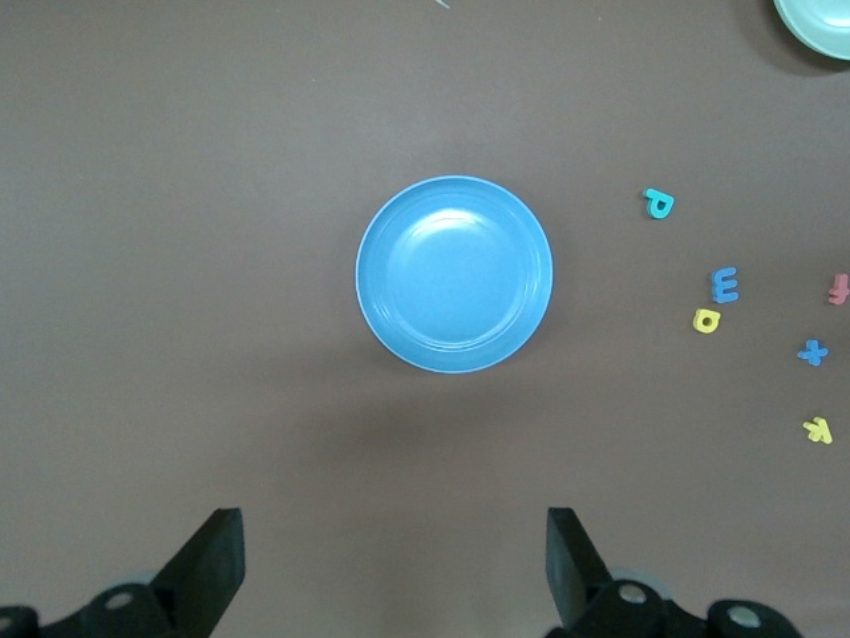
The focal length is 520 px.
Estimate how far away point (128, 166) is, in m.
0.503
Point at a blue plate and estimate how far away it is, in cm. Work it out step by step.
Location: (453, 278)
Edges: (454, 176), (454, 372)
Size in the image = 372 - 176 = 196 px
Actual size ≈ 19.6 cm
Depth = focal length × actual size / size in the image = 520 × 19.6 / 196 = 52.0 cm
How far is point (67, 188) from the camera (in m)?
0.504
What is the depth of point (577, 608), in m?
0.119
